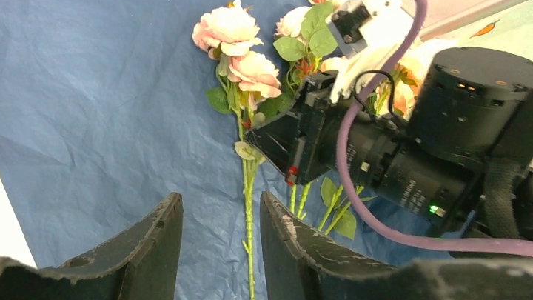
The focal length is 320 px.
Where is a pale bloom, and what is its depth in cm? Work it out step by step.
Pixel: (226, 29)
Opposite edges: (198, 46), (254, 20)
Apparent size = √((254 - 198)² + (46 - 20)²) = 62 px
Real size ≈ 6.8 cm
Depth = focal length · real size / apparent size = 320 · 6.8 / 62 = 35.1 cm
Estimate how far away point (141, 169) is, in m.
0.32
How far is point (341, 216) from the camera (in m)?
0.42
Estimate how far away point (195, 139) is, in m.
0.35
